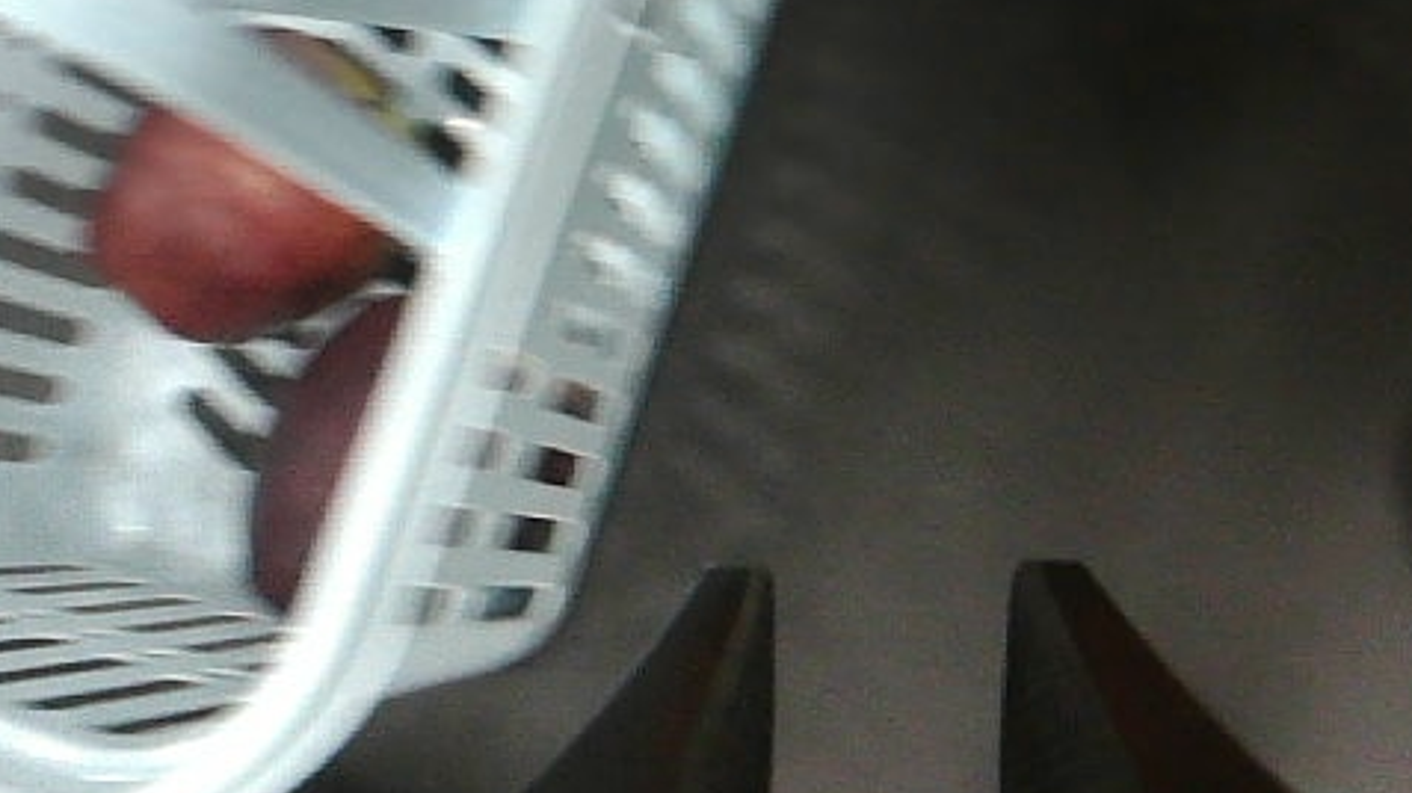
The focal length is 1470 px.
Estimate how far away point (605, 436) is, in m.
0.356
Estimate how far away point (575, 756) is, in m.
0.088
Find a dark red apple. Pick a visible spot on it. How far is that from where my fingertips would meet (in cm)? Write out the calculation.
Where the fingertips would meet: pixel (891, 677), depth ≈ 12.0 cm
Dark red apple: pixel (318, 415), depth ≈ 33.8 cm
Ahead = object depth - fingertip depth = 33.8 - 12.0 = 21.8 cm
Right of the fingertips ≈ -13.1 cm
Down from the fingertips ≈ -0.6 cm
Total distance = √(ahead² + right² + down²) = √(21.8² + (-13.1)² + (-0.6)²) = 25.4 cm
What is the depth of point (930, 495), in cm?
38.2
